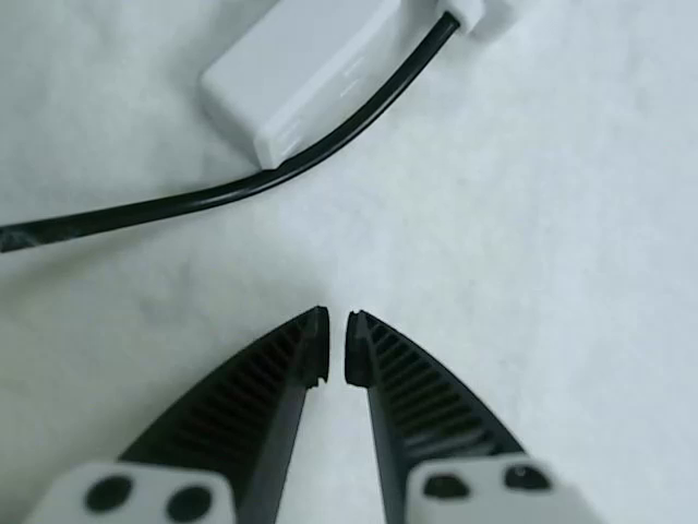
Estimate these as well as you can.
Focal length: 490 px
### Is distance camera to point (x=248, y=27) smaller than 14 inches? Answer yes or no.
yes

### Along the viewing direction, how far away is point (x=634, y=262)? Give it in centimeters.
approx. 17.8 centimeters

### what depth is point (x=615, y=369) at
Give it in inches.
approx. 7.1 inches

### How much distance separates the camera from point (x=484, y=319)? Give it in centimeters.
approx. 17.2 centimeters

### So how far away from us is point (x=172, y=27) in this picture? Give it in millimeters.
approx. 153 millimeters

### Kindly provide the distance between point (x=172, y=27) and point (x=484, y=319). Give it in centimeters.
approx. 13.8 centimeters

